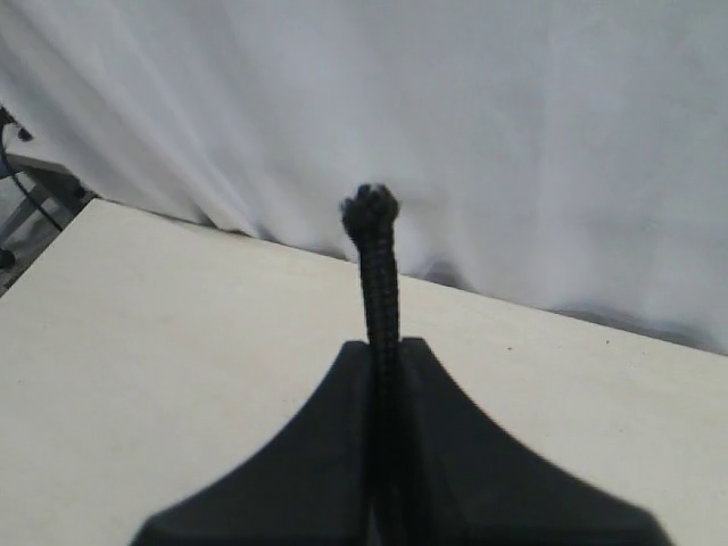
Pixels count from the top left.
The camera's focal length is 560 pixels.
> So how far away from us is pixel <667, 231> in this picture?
343 mm.
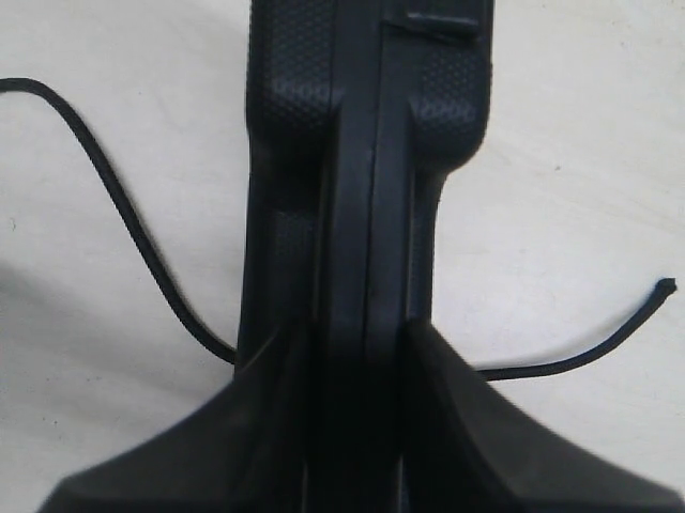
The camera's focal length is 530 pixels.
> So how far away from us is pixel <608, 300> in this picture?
358 mm.
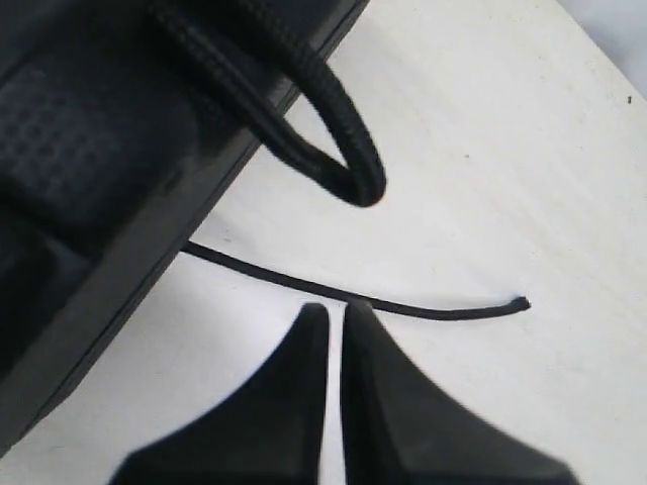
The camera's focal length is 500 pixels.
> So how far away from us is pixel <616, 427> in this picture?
382 mm.
